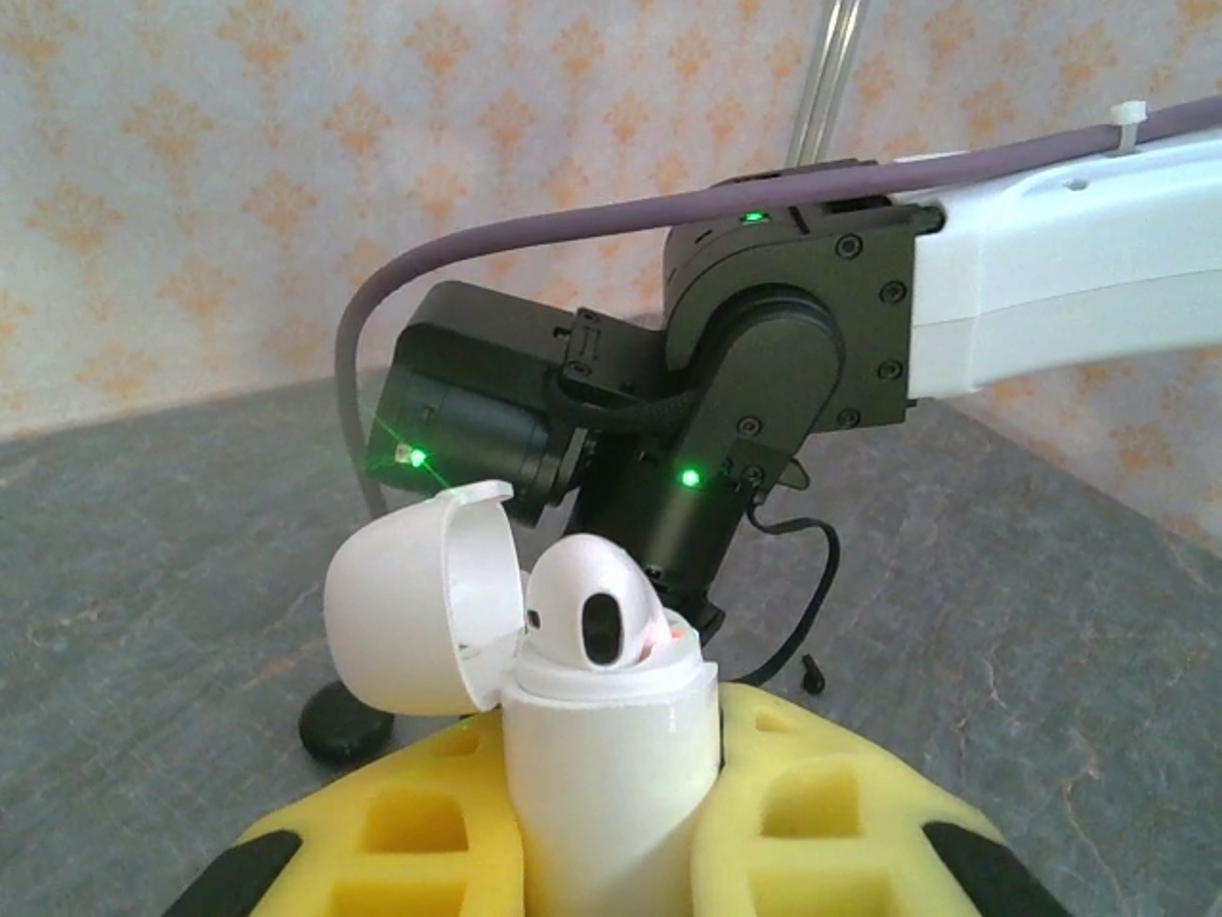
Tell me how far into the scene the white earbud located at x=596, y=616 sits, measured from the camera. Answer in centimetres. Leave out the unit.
6.5
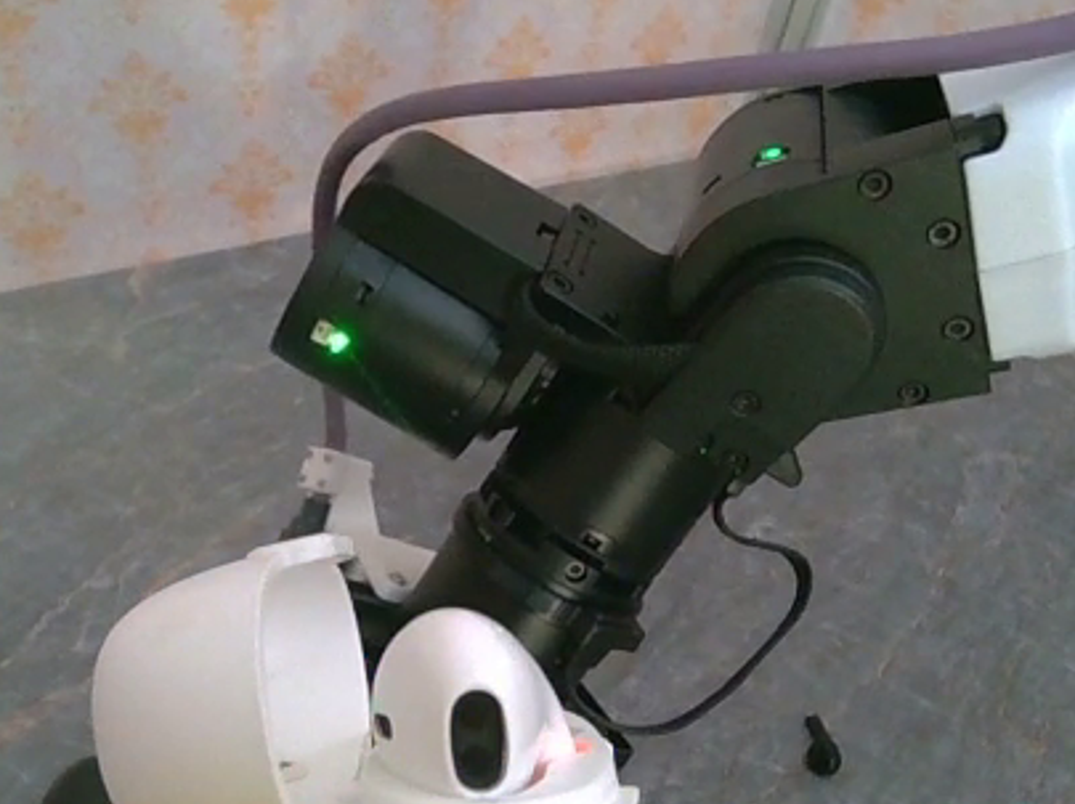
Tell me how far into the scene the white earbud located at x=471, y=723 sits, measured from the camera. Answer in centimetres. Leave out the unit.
6.6
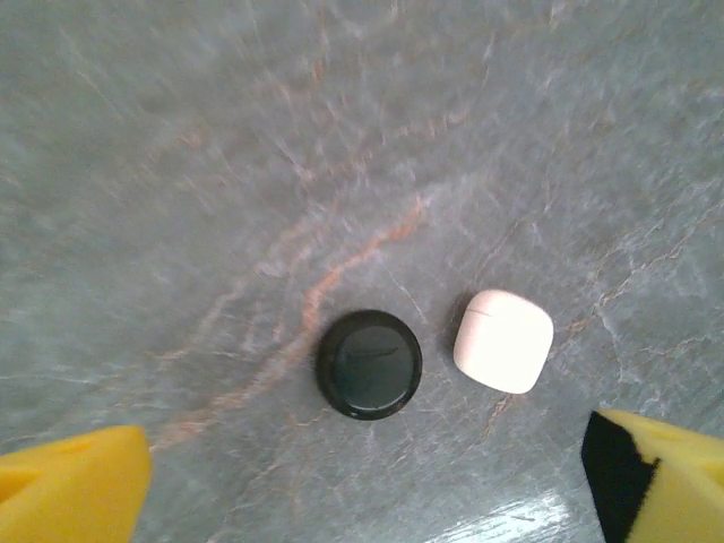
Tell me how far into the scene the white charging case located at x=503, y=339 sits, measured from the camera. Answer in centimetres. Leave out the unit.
20.8
